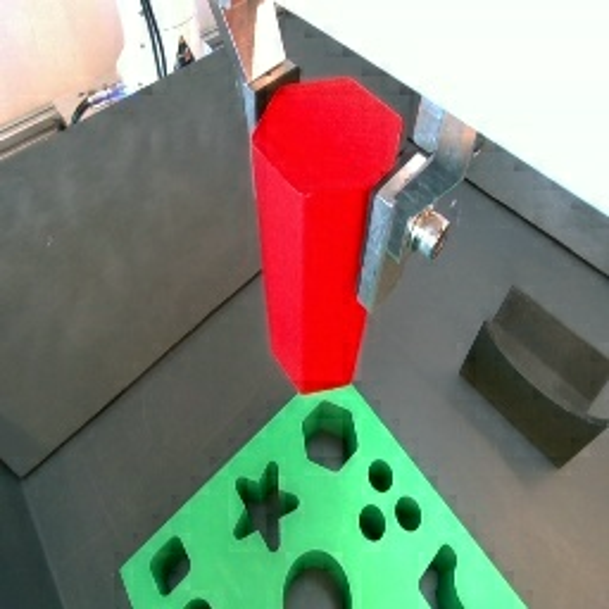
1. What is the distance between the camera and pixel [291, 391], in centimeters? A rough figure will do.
42 cm.
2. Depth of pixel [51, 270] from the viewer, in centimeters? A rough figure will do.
50 cm.
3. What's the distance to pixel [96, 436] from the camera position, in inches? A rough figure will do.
15 in.
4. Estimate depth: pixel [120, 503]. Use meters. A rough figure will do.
0.36 m.
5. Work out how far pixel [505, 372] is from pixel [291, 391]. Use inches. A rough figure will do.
9 in.
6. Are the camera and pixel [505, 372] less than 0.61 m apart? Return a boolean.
True
